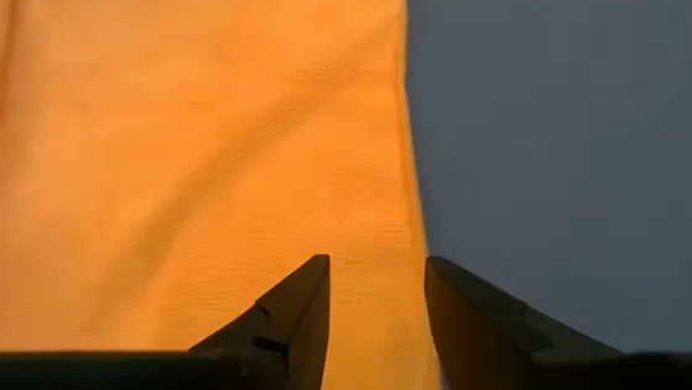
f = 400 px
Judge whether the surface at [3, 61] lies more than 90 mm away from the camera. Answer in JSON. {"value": true}
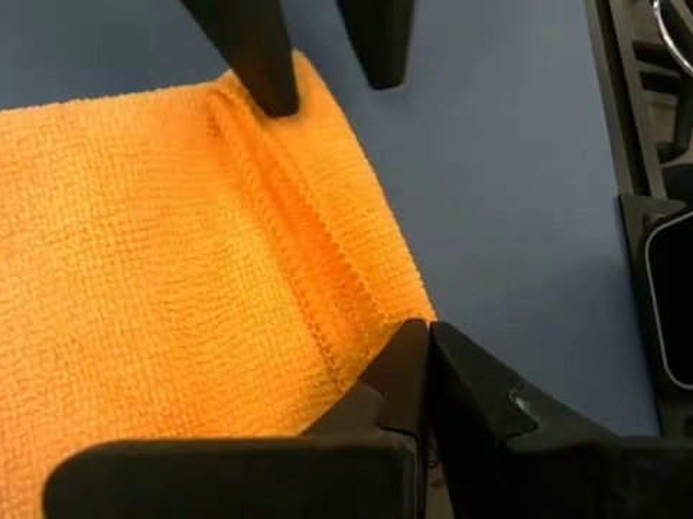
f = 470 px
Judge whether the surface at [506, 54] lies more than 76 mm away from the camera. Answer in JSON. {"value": true}
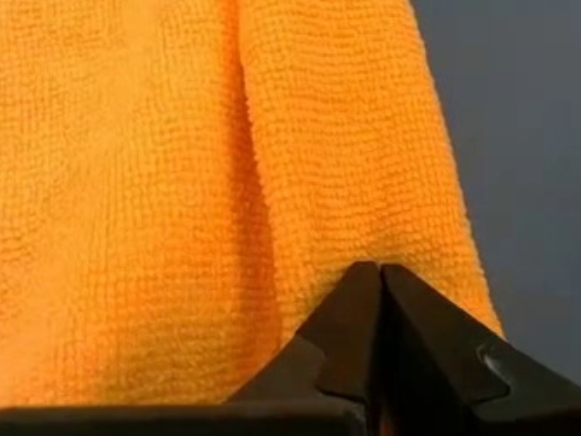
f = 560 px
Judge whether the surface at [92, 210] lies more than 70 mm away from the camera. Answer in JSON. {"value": true}
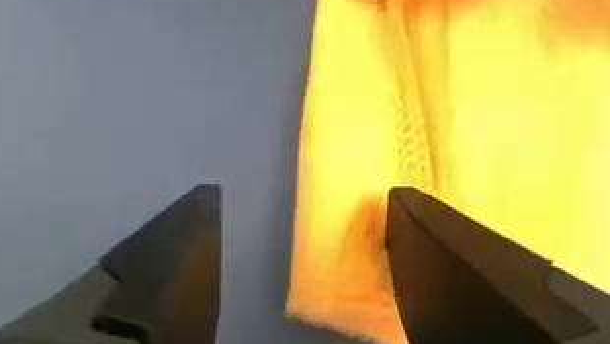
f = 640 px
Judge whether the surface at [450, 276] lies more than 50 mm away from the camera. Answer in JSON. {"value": true}
